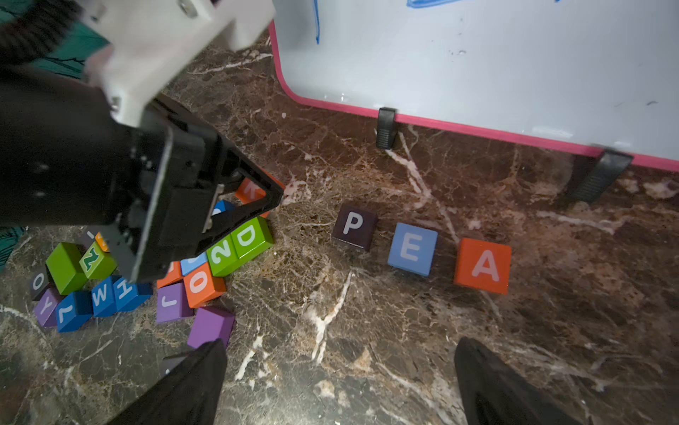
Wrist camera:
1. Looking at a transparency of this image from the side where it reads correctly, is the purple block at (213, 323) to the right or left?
Left.
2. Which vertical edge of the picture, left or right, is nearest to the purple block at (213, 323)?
Left.
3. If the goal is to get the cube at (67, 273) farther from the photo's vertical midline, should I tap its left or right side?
Right.
